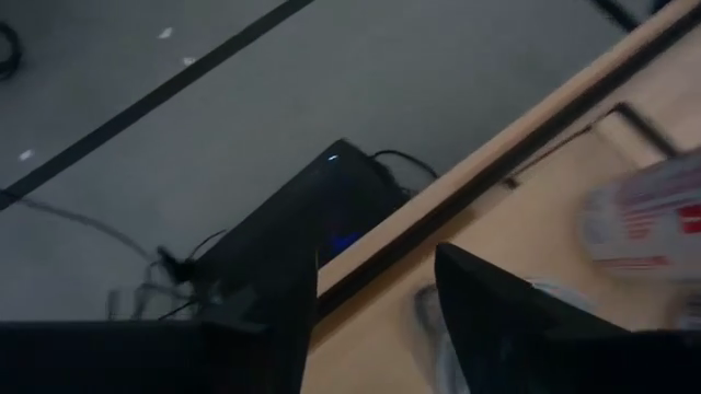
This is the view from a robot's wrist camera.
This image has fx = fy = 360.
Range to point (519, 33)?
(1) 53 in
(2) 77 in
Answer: 1
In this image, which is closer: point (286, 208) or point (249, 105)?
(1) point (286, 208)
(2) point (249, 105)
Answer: 1
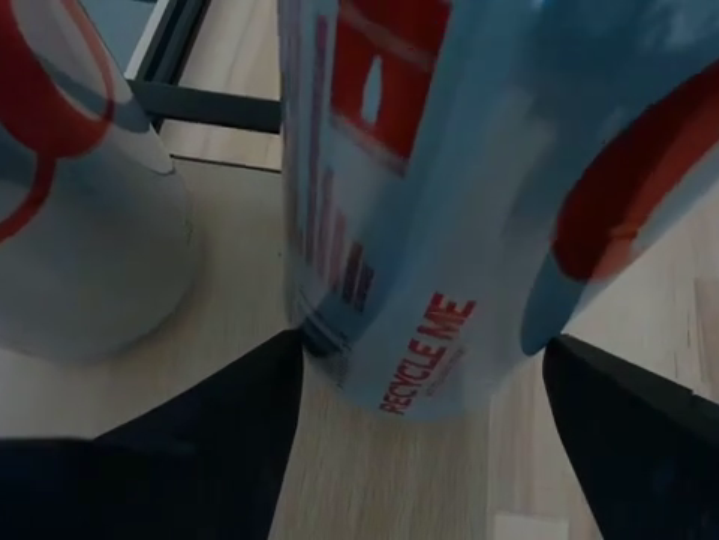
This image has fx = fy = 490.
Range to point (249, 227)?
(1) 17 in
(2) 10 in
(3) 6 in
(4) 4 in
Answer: 3
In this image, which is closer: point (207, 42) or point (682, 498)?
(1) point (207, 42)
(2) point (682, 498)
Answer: 2
